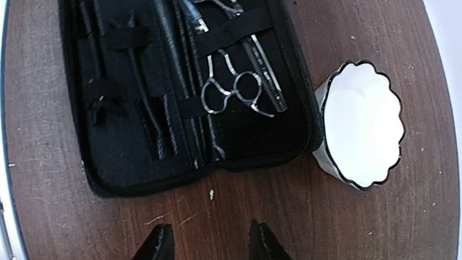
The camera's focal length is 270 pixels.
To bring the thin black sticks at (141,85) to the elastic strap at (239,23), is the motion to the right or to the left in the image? right
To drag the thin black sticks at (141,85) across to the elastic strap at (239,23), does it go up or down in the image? up
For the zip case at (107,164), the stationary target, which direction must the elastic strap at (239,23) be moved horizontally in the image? left
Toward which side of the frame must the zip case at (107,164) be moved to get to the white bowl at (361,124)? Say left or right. right
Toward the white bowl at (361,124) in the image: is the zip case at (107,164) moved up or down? up
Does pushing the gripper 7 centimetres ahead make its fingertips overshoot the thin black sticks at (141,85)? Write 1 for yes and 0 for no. 0
